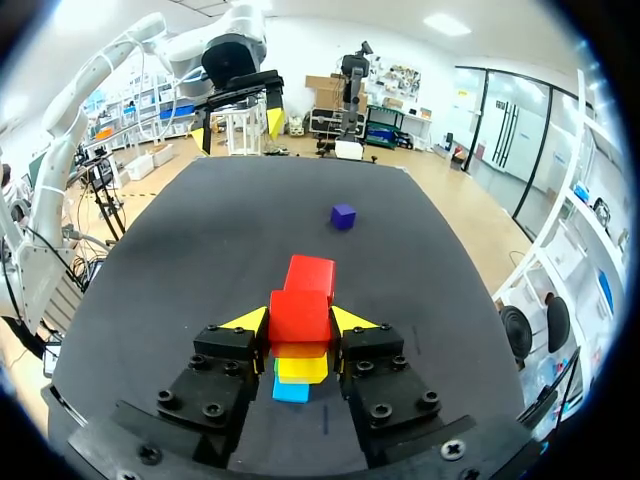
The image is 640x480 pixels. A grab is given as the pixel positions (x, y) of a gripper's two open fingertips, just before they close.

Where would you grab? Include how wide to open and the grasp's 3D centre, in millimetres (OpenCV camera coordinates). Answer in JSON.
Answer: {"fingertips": [[324, 221], [359, 219]], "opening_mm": 64, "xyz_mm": [62, -22, 364]}

